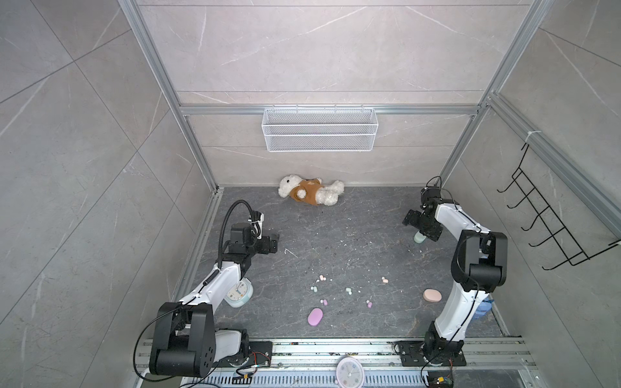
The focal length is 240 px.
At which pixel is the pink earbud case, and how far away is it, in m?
(430, 295), 0.856 m
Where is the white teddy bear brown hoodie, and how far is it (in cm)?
(312, 190), 109.2 cm
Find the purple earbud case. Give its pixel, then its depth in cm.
(315, 316), 80.8 cm
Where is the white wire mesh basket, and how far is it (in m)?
(295, 133), 0.958 m
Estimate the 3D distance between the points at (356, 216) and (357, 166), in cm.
25.9
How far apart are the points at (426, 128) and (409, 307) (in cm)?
73.6
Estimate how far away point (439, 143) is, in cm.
108.6
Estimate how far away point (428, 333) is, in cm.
68.4
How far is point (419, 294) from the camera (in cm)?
87.9
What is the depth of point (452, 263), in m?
0.582
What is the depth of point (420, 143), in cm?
107.9
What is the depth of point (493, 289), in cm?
53.8
